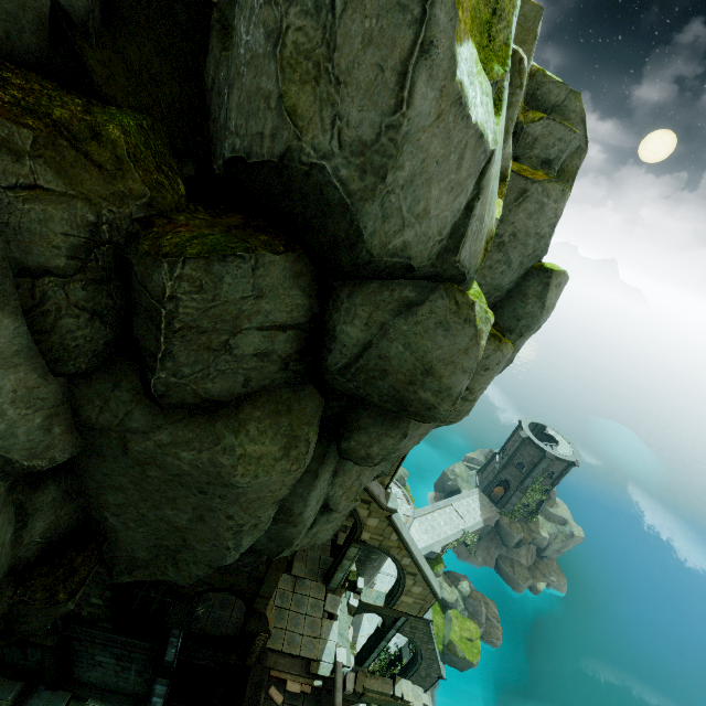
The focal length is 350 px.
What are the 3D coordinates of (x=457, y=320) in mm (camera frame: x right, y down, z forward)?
(1203, -376, 4074)

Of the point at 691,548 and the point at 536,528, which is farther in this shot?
the point at 691,548

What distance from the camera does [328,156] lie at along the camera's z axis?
263 centimetres

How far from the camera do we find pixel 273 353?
14.0 feet

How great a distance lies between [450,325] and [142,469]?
14.2 ft

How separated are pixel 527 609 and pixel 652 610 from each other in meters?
29.3

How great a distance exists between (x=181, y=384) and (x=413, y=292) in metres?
2.72

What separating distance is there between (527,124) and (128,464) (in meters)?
9.69

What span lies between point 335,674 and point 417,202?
66.7ft

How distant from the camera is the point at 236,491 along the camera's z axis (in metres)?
4.94

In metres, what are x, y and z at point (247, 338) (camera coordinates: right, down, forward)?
(-1.15, -0.16, 3.85)

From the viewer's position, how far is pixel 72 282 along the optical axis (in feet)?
10.7

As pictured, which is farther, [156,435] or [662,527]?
[662,527]

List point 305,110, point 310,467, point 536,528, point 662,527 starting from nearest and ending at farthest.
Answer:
point 305,110 → point 310,467 → point 536,528 → point 662,527

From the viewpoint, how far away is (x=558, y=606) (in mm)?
44531

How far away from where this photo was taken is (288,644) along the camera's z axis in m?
17.1

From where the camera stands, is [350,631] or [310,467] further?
[350,631]

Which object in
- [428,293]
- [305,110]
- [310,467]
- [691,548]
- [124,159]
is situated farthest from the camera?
[691,548]

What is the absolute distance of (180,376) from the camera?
146 inches

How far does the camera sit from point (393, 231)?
120 inches

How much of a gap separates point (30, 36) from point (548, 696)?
2251 inches

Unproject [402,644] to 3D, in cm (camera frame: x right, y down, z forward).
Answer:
(364, 2166, 2620)

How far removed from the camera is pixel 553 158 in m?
7.78
